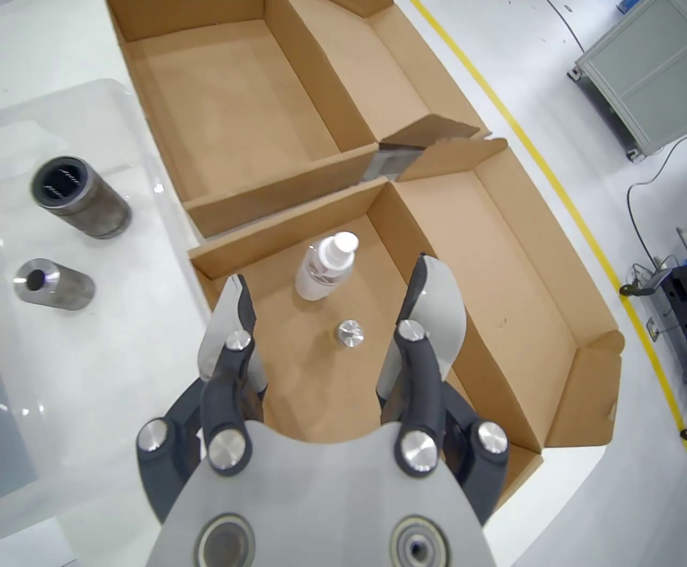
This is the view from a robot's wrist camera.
Of the two, the bottle seen at <324, 267> and the disc seen at <351, 332>, which is closest to the camera?
=> The bottle
Of the two, the large sleeve seen at <80, 196> and the point at <508, 38>, which is closest to the camera?
=> The large sleeve seen at <80, 196>
Of the two, the point at <394, 47> and the small sleeve seen at <52, 282>, which is closest to the camera?
=> The small sleeve seen at <52, 282>
Of the two, the point at <338, 226> and the point at <316, 169>, which is closest to the camera?
=> The point at <316, 169>
Of the two, the point at <250, 522> and the point at <110, 57>, which is closest to the camera?
=> The point at <250, 522>
What is the distance between the large sleeve seen at <80, 196> and the point at <250, 522>, measured point to point (centimetres)?
=> 27.0 cm
Looking at this photo, what's the depth of the point at <439, 164> (centimetres)?
=> 28.6 cm
